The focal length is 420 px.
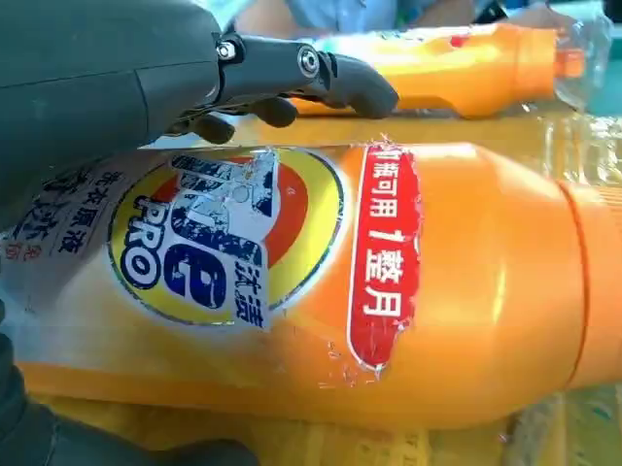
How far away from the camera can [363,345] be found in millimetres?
94

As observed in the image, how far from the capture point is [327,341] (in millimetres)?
96

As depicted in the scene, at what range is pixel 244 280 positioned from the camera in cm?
9.9

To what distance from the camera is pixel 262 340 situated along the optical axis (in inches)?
3.91

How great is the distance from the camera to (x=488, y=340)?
0.089 m

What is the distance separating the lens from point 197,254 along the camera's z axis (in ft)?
0.333

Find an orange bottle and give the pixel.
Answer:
(452, 282)
